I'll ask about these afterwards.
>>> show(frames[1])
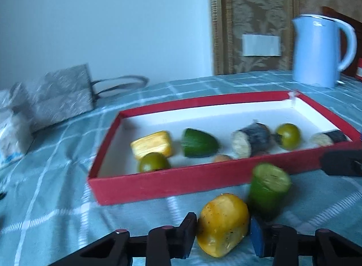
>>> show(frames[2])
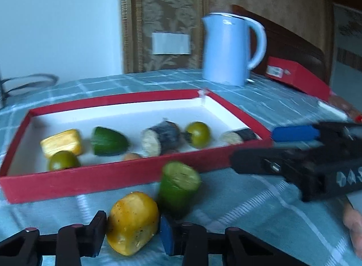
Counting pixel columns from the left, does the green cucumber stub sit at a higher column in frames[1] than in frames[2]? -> yes
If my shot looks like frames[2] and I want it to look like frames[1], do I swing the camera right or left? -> left
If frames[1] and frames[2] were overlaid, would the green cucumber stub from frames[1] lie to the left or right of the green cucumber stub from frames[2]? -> right
